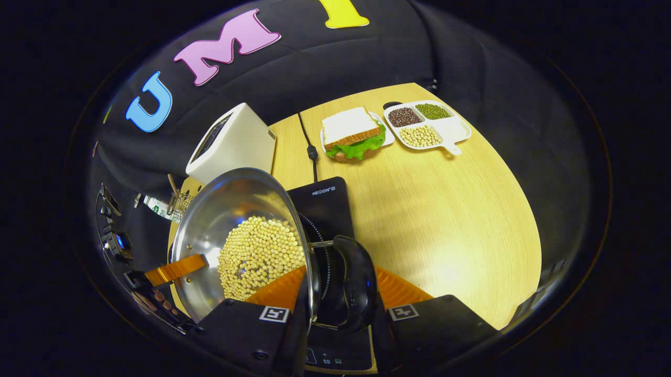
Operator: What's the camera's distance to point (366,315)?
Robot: Its depth is about 2.7 inches.
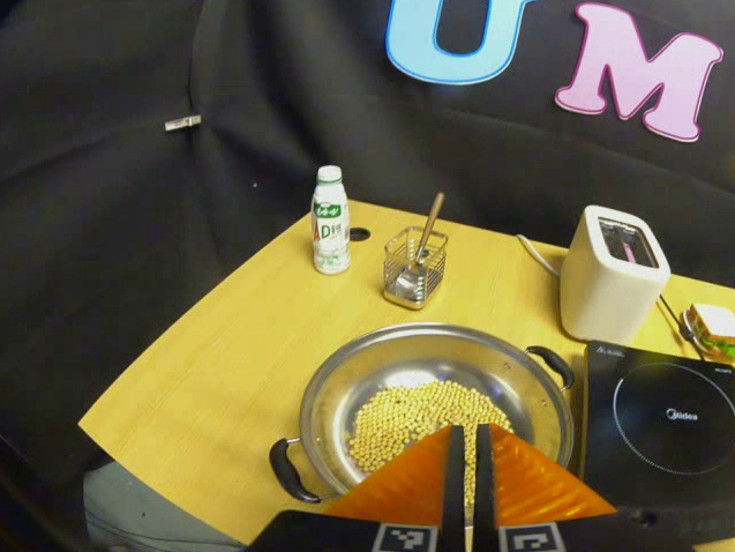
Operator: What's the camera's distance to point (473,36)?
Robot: Its depth is about 23.7 inches.
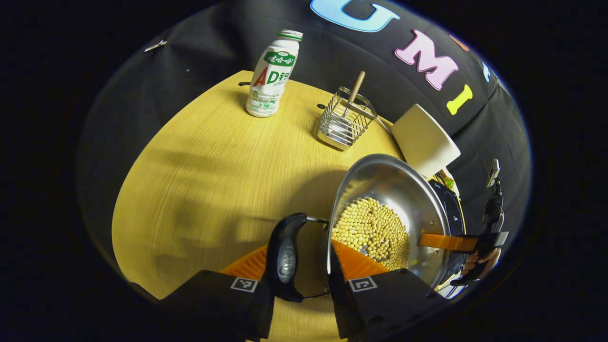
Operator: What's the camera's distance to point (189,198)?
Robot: Its depth is about 5.1 inches.
